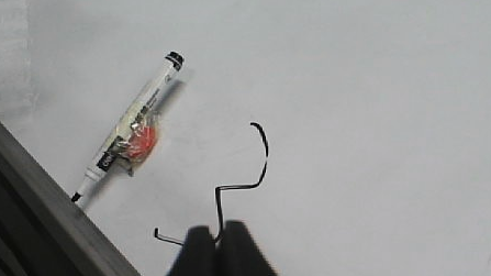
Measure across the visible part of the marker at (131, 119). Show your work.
True size ≈ 13.7 cm
Edge pixels: (74, 200), (178, 55)
Size in pixels = √((178 - 74)² + (200 - 55)²) = 178 px
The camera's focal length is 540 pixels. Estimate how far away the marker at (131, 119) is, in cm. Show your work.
Depth = focal length × true size / size in pixels = 540 × 13.7 / 178 = 41.6 cm
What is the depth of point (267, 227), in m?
0.33
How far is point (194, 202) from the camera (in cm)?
36.7
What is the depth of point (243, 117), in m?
0.39
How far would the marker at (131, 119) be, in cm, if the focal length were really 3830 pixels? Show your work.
Depth = focal length × true size / size in pixels = 3830 × 13.7 / 178 = 294.8 cm
